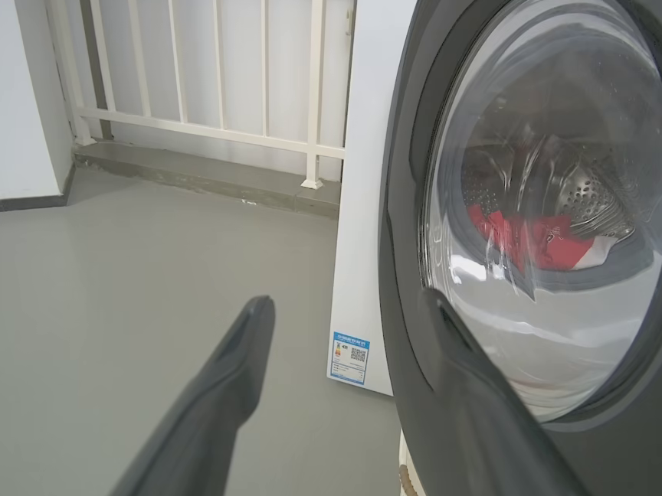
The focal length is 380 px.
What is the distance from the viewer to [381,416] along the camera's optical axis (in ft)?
2.02

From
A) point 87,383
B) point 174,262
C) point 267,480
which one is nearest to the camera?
point 267,480

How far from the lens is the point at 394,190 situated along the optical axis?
0.45 metres

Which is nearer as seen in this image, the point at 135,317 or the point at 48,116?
the point at 135,317

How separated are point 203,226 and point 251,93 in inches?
17.37

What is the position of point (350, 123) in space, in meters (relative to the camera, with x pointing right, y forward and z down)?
(0.024, 0.459, -0.153)

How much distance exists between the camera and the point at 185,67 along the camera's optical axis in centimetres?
119.0

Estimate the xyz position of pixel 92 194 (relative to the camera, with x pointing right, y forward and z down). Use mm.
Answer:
(-766, 1243, -171)

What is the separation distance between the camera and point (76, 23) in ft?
3.91

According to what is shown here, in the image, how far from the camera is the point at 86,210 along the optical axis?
1155 millimetres

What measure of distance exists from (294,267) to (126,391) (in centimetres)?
45.2

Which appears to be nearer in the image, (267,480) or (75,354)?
(267,480)

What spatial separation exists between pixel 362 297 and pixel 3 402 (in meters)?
0.57

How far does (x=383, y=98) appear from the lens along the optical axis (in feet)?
1.43

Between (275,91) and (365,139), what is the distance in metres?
0.80

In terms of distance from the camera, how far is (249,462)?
0.54 meters

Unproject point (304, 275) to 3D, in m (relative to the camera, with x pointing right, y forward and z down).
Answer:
(-0.064, 0.947, 0.068)

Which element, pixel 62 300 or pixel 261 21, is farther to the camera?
pixel 261 21

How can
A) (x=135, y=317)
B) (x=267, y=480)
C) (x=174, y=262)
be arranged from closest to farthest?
1. (x=267, y=480)
2. (x=135, y=317)
3. (x=174, y=262)

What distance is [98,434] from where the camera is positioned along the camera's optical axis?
0.56 meters

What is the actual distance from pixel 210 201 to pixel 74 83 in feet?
2.04

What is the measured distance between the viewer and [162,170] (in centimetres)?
130.9

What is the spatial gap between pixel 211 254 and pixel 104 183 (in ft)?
2.09
